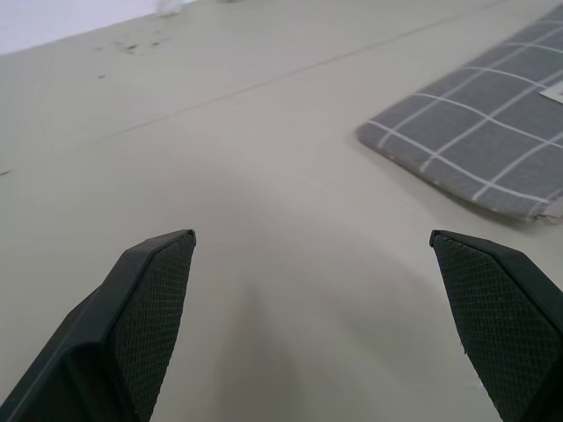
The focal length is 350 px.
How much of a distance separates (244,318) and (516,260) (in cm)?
8.9

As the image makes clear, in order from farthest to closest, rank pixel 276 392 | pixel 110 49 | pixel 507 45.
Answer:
pixel 110 49 → pixel 507 45 → pixel 276 392

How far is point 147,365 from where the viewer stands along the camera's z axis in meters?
0.07

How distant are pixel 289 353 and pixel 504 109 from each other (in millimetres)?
193

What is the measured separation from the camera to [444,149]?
18.9cm

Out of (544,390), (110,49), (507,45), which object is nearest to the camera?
(544,390)

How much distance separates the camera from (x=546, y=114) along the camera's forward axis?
0.648 feet

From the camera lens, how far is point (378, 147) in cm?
20.1

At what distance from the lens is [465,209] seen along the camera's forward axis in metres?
0.17

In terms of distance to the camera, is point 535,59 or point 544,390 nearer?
point 544,390

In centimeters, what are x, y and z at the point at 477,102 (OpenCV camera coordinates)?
(12.3, -6.9, 21.7)

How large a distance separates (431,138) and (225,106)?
0.16 m

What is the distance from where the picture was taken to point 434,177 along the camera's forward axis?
176mm

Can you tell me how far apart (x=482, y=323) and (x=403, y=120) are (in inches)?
6.49

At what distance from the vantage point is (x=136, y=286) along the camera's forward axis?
65mm

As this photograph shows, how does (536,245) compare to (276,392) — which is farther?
(536,245)

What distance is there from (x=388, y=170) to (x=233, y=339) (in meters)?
0.12

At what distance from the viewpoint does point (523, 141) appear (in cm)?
18.3

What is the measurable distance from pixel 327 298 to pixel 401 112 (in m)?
0.14

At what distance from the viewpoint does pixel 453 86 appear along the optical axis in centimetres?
23.5

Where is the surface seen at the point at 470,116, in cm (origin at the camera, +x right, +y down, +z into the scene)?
(11.4, -5.8, 20.7)

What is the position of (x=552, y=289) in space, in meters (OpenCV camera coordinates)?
(0.051, 0.015, 0.064)

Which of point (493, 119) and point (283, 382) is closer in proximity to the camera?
point (283, 382)
